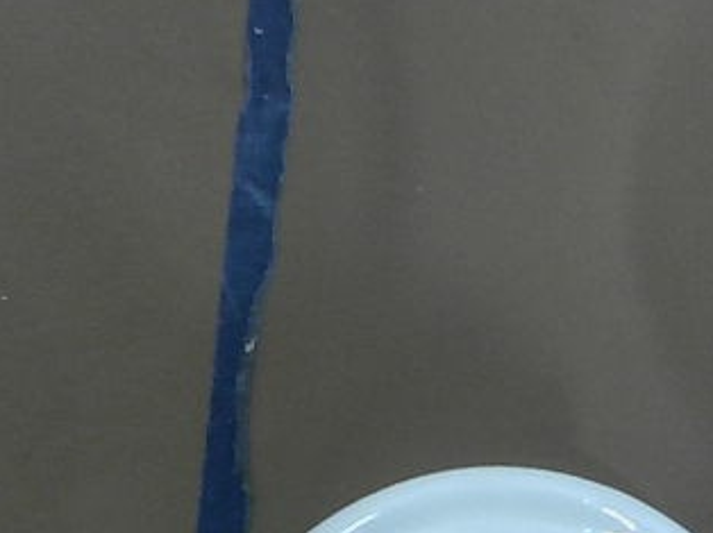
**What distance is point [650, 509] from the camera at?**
Approximately 185 mm

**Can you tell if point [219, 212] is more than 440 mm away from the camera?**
No

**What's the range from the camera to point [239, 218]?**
Approximately 194 mm

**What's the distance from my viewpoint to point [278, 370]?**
Approximately 194 mm

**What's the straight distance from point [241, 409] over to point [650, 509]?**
Approximately 76 mm

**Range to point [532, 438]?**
Approximately 191 mm

